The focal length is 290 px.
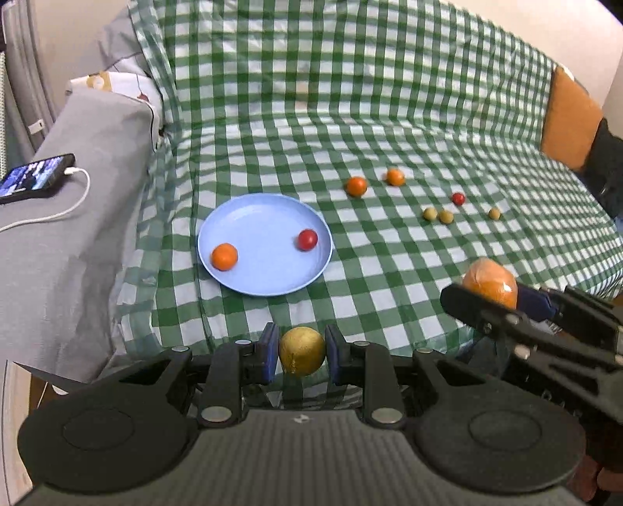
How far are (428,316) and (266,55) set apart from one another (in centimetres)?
65.4

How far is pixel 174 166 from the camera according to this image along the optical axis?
52.2cm

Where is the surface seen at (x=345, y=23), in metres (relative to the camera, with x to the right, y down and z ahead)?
(0.106, -0.587, 0.536)

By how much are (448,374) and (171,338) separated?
0.331m

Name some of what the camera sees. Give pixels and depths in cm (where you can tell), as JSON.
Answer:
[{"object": "orange cushion", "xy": [569, 117]}, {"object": "grey armrest", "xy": [70, 233], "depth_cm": 25.3}, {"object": "phone", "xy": [34, 176]}, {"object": "small orange fruit", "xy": [224, 256], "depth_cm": 38.3}, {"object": "blue plate", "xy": [268, 280], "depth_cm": 39.5}, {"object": "yellow round fruit", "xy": [301, 351], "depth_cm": 12.4}]

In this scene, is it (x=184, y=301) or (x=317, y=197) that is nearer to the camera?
(x=184, y=301)

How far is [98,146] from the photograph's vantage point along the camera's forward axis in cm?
33.9

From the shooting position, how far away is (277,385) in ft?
1.069

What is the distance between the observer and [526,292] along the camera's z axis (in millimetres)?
136

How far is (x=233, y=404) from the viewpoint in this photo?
0.209 ft

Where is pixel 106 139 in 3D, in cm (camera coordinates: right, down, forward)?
(-31.5, -19.2, 35.8)

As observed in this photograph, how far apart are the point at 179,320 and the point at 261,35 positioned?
63.8cm

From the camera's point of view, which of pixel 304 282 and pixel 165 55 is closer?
pixel 304 282

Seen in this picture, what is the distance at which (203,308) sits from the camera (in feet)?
1.161

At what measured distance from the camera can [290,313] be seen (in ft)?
1.211

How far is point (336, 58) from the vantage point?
602mm

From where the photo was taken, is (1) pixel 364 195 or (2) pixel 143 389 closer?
(2) pixel 143 389

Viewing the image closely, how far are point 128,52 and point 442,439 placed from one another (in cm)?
78.1
